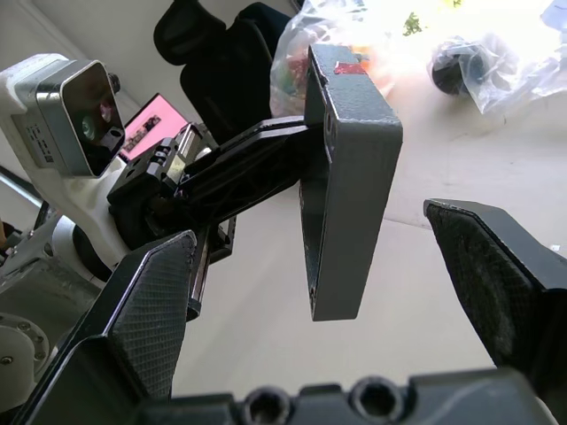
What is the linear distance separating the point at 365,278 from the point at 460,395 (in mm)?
60

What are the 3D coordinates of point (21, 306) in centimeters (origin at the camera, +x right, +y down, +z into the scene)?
(-12.5, 4.6, 16.3)

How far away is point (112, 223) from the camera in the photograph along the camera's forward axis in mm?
154

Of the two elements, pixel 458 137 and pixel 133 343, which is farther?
pixel 458 137

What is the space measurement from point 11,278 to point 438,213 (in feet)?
0.619

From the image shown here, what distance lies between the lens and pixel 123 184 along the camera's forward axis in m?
0.150

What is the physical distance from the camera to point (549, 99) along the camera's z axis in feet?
1.080

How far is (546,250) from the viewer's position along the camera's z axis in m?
0.067

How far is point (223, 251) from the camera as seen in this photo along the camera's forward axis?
0.170m

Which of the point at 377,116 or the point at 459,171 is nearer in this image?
the point at 377,116

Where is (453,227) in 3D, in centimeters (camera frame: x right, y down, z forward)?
(4.5, 0.4, 9.2)

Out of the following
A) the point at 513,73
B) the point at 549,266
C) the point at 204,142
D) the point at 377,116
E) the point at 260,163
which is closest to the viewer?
the point at 549,266

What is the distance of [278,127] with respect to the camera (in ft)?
0.467

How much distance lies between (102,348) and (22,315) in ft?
0.459

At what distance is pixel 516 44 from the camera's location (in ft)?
1.162

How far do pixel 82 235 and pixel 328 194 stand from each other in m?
0.136

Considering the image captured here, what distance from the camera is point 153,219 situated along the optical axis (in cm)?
15.6

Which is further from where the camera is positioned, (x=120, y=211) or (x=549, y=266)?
(x=120, y=211)

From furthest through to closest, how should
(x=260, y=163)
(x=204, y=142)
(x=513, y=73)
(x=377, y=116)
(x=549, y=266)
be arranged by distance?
(x=513, y=73) > (x=204, y=142) > (x=260, y=163) > (x=377, y=116) > (x=549, y=266)

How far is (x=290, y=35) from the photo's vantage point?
1.712ft

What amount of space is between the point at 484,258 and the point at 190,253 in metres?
0.079

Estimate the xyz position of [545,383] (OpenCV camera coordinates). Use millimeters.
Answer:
(47, 31, 62)

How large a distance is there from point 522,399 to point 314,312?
0.266 ft
